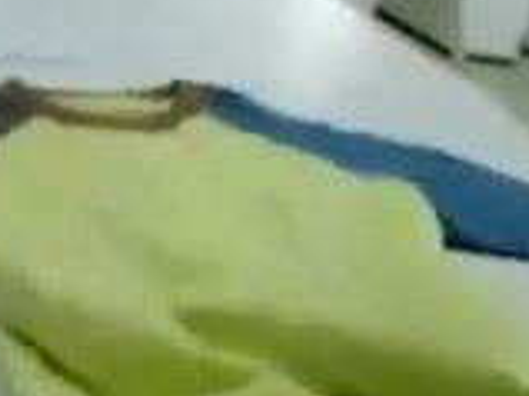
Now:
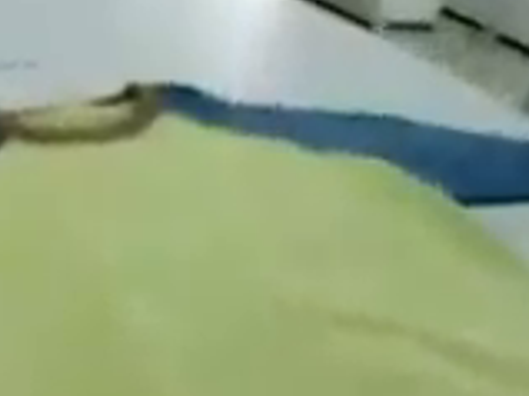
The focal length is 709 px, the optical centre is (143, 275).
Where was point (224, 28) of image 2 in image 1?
[290, 39]
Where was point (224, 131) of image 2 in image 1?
[260, 138]
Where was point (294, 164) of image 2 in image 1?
[335, 192]
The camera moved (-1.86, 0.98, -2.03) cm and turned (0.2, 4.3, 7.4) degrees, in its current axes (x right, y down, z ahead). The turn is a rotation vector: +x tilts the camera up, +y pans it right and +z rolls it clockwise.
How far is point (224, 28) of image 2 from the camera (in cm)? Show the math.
Match in image 1: (290, 39)
Lens distortion: too large to triangulate
Estimated depth ≈ 70.1 cm
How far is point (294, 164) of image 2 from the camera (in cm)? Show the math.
Match in image 1: (335, 192)
Lens distortion: too large to triangulate
Estimated depth ≈ 43.1 cm
